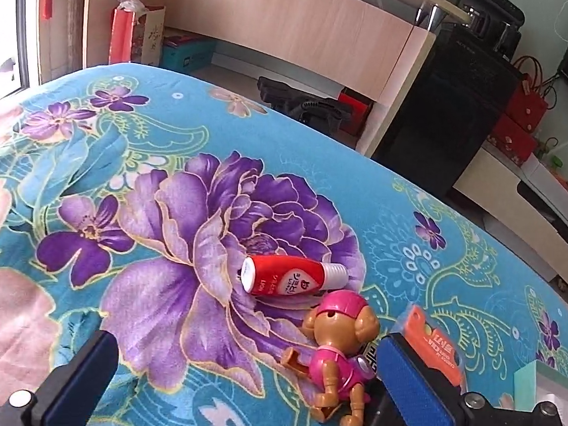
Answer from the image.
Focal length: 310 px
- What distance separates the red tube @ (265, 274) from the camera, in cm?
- 18.7 centimeters
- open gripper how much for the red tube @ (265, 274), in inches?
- 1.0 inches
